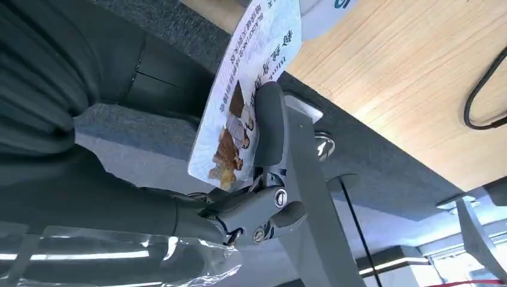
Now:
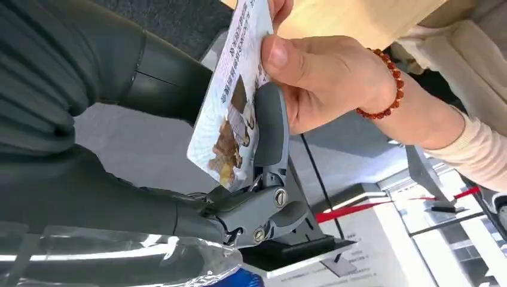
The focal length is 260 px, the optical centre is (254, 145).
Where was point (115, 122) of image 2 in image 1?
[162, 167]
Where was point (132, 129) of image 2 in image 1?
[177, 175]
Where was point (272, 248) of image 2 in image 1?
out of view
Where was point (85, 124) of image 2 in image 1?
[134, 168]
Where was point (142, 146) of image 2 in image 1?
[183, 191]
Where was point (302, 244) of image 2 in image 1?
out of view
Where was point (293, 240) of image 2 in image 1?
out of view
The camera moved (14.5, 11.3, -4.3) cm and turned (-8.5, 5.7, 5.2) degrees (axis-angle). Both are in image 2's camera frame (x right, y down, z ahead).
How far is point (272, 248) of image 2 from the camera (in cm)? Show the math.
Match in image 1: out of view, so can't triangulate
Depth by eye ≈ 88.4 cm
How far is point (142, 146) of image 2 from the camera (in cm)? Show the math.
Match in image 1: (183, 191)
Lens distortion: small
Corrected for the turn = (183, 191) rotated by (8.5, -5.7, -5.2) degrees = (159, 160)
Parallax in x = 159 − 142 = 17 px
Pixels from centre = 159 − 254 = -95 px
Depth = (focal length × move right − pixels from centre × move ahead) ÷ parallax = (260 × 14.5 − (-95) × (-4.3)) ÷ 17 = (3770 − 408.5) ÷ 17 = 3361.5 ÷ 17 = 197.7 cm
